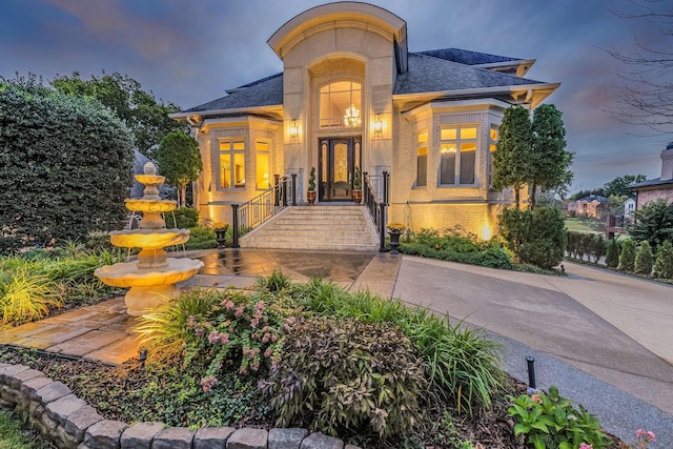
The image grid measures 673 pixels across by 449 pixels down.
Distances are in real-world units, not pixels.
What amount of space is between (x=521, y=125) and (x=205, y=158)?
12540 mm

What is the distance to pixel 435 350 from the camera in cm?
218

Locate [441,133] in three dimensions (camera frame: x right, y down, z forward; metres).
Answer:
(3.85, -3.37, 10.91)

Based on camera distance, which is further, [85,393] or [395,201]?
[395,201]

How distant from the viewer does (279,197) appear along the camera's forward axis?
40.1ft

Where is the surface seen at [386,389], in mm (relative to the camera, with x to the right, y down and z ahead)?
(278, 919, 1648)

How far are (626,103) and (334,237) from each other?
6824mm

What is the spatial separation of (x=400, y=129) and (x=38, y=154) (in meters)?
10.8

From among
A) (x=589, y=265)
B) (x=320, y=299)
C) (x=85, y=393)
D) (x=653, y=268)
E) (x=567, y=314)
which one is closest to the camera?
(x=85, y=393)

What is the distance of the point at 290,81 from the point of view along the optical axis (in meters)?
12.2

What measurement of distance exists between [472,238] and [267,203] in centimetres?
807

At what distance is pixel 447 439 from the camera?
178 cm

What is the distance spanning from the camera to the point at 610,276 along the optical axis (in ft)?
26.7

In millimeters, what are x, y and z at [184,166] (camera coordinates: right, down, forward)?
(-6279, -2390, 12234)

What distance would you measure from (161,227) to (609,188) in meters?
51.3

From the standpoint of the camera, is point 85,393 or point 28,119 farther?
point 28,119

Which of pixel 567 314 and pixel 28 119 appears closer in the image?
pixel 567 314

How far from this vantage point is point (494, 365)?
7.30 ft

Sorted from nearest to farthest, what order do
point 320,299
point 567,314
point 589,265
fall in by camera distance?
point 320,299
point 567,314
point 589,265

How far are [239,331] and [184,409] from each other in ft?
2.06

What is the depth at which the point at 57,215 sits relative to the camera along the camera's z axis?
22.4 feet

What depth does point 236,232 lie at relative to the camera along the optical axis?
9.41 metres

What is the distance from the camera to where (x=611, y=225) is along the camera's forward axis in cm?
1633
